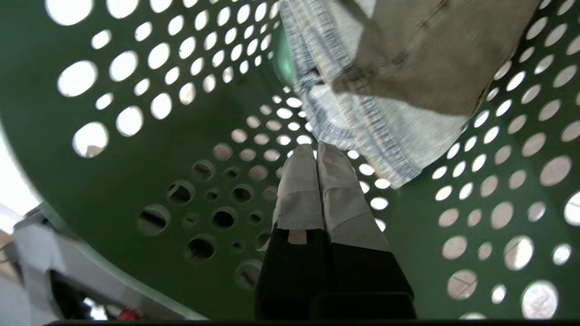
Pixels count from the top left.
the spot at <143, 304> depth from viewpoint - 354 millimeters
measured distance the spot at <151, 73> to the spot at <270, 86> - 174 millimeters
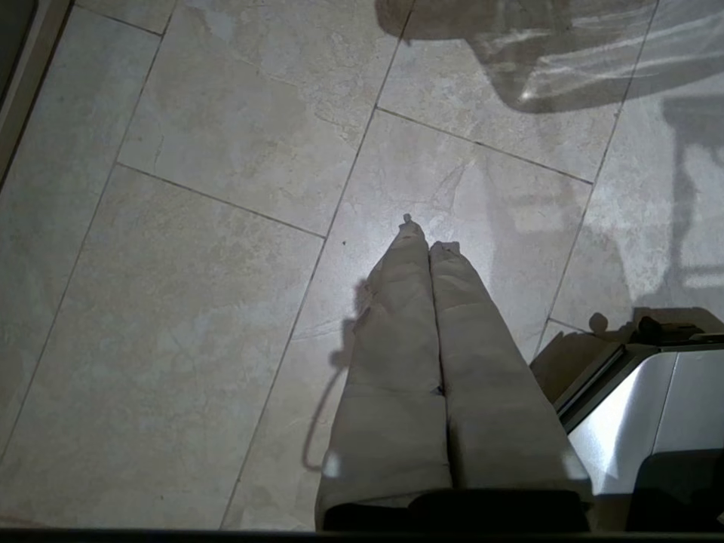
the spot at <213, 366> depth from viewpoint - 725 millimeters
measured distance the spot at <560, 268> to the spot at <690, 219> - 201 millimeters
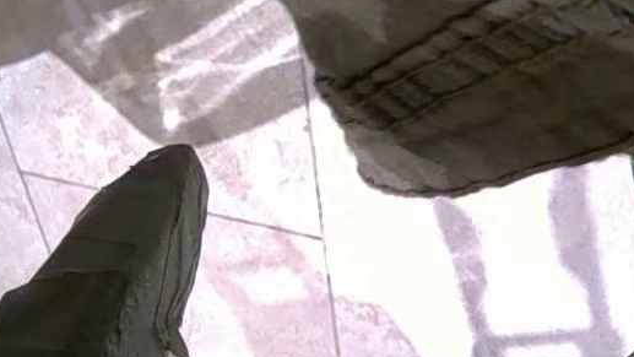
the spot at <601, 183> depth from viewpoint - 535 millimeters
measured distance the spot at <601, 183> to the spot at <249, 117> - 285 millimeters
